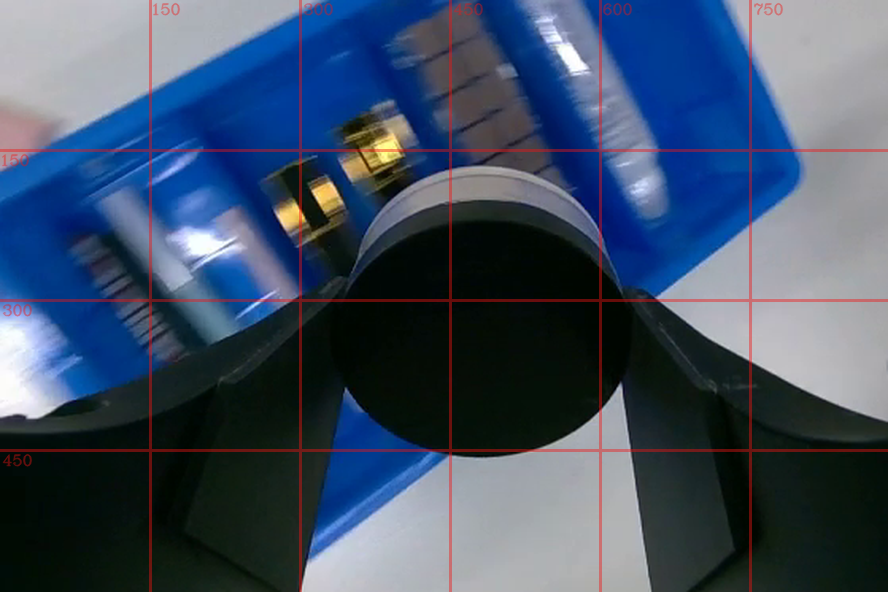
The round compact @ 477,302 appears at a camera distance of 12.4 centimetres.
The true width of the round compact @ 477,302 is 5.8 centimetres.
